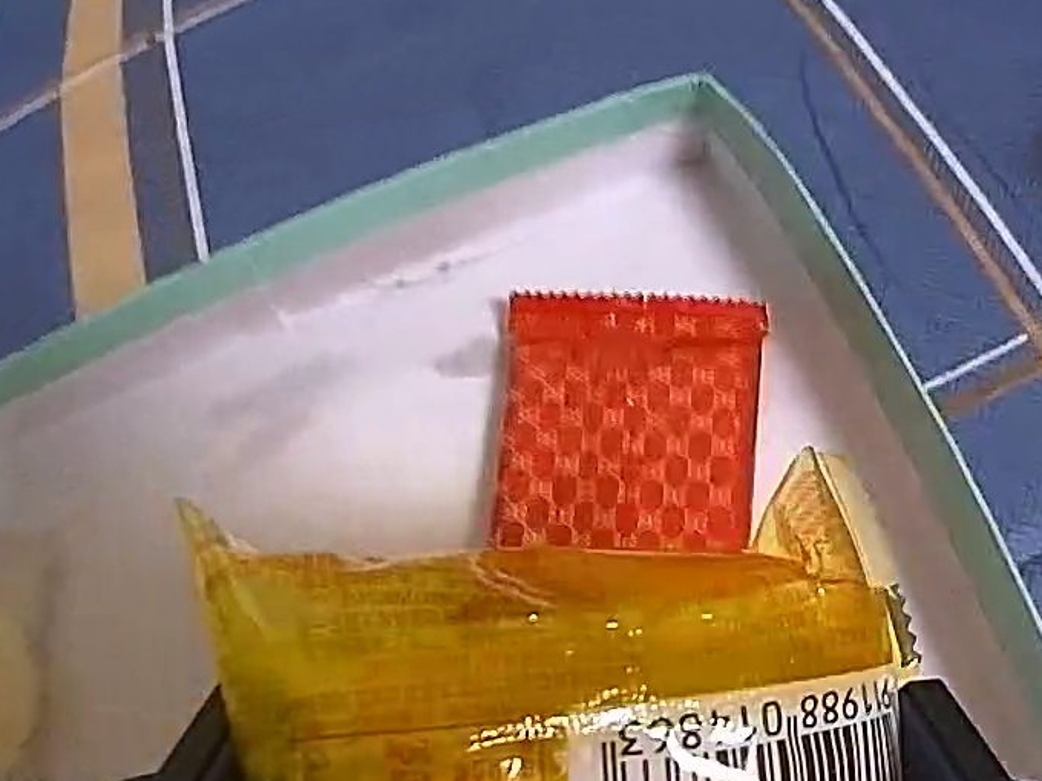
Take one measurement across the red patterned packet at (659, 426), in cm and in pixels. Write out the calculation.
Physical span ~ 5.9 cm
Edge pixels: (495, 415), (758, 433)
Apparent span = sqrt((758 - 495)**2 + (433 - 415)**2) = 264 px
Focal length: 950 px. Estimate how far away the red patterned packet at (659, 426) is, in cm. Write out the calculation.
Distance from the camera = focal length * physical span / apparent span = 950 * 5.9 / 264 = 21.2 cm
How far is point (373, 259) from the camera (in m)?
0.23
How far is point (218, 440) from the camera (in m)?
0.23
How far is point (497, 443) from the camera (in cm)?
21.7
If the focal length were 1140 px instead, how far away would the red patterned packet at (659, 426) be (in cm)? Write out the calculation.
Distance from the camera = focal length * physical span / apparent span = 1140 * 5.9 / 264 = 25.5 cm
